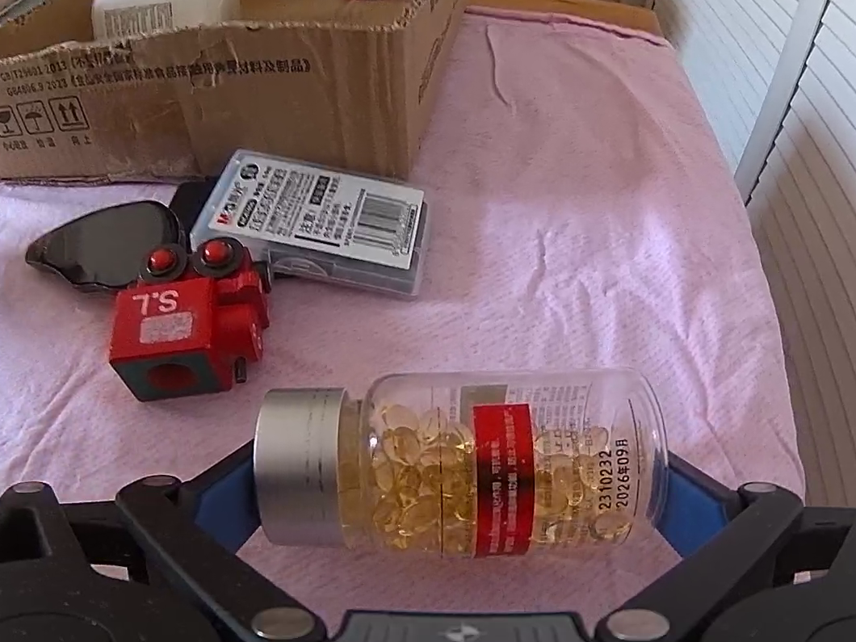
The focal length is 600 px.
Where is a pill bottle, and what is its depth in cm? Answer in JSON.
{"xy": [480, 464], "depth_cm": 10.7}
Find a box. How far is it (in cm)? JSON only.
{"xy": [318, 74], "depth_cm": 20.9}
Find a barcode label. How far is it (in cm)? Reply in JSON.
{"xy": [134, 20], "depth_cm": 29.2}
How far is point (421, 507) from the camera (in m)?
0.11
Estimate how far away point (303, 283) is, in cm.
22.1
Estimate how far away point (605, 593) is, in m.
0.15
